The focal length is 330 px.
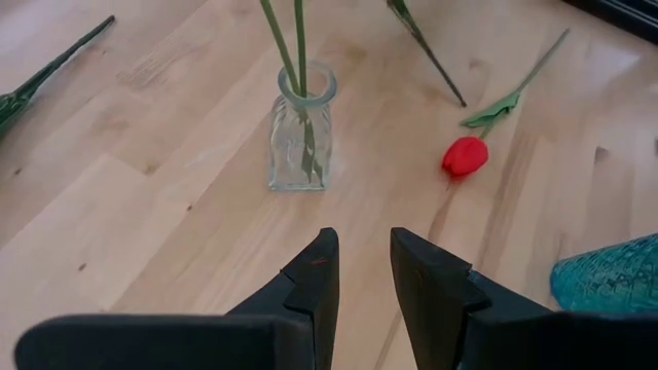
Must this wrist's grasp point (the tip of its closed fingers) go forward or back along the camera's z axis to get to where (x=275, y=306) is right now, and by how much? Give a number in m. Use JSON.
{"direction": "back", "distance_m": 0.050}

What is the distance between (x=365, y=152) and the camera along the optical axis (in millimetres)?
332

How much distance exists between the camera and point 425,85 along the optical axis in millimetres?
383

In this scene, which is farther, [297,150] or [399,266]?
[297,150]

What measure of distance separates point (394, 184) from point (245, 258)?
153 millimetres

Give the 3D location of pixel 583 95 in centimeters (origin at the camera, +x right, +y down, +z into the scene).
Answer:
(32.2, -12.0, 42.2)

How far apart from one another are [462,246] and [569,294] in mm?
97

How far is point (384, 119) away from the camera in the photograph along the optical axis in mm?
352

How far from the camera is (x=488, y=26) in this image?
17.67 inches

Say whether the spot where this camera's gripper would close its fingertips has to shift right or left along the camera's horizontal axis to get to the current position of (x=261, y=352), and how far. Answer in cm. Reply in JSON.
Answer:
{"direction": "left", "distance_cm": 1.8}

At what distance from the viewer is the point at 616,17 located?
1.615 ft

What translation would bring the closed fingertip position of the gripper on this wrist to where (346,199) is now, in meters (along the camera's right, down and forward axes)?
(0.004, -0.009, 0.197)

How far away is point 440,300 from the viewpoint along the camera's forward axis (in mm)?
66

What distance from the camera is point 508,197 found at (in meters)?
0.337

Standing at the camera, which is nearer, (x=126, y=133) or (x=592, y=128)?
(x=126, y=133)

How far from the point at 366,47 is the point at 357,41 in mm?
14

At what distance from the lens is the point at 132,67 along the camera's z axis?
1.078ft

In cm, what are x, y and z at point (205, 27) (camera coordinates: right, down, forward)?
(-14.0, -17.9, 36.6)

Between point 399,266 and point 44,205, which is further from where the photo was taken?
point 44,205

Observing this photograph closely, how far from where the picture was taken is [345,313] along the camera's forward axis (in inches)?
10.44

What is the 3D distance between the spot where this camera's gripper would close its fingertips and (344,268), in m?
0.177

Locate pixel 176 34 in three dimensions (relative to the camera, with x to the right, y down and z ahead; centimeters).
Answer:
(-16.7, -16.6, 35.5)

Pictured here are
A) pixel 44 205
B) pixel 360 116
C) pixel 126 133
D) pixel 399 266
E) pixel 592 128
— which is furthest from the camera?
pixel 592 128

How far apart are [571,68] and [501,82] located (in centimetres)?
12.2

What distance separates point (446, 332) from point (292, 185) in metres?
0.246

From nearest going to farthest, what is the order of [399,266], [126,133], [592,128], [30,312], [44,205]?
[399,266] → [30,312] → [44,205] → [126,133] → [592,128]

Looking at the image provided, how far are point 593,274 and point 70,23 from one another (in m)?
0.543
